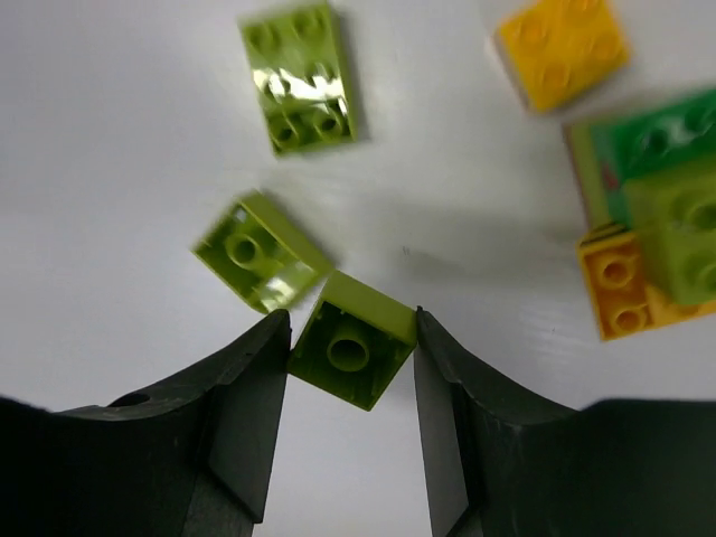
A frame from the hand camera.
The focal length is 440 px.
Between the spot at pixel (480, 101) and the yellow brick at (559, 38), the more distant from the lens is the spot at pixel (480, 101).
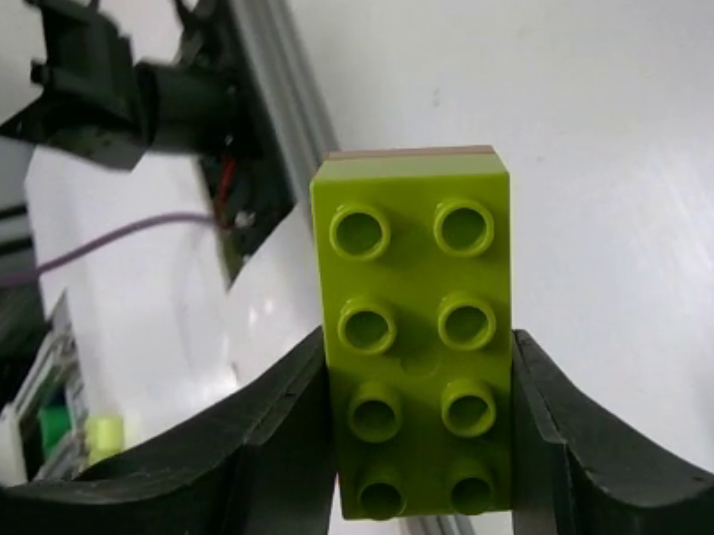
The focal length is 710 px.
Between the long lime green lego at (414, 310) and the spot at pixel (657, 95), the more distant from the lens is the spot at pixel (657, 95).
